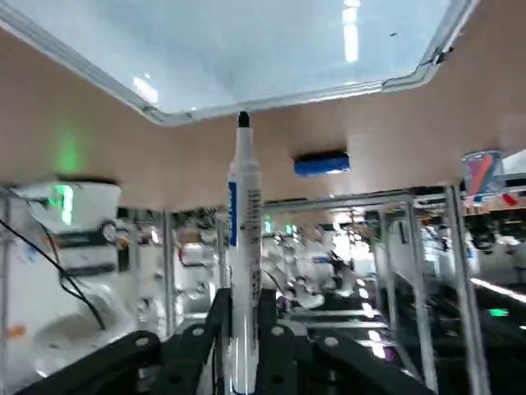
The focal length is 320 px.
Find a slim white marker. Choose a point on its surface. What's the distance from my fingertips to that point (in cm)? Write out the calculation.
Where the fingertips would meet: pixel (247, 305), depth ≈ 15.6 cm
Slim white marker: pixel (245, 247), depth ≈ 13.9 cm
Forward = object depth - fingertip depth = 13.9 - 15.6 = -1.7 cm
Right of the fingertips ≈ 0.0 cm
Down from the fingertips ≈ -3.1 cm
Total distance = √(forward² + right² + down²) = √((-1.7)² + 0.0² + (-3.1)²) = 3.5 cm
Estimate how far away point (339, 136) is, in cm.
50.3
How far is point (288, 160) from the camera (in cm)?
63.8
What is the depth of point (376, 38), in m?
0.243
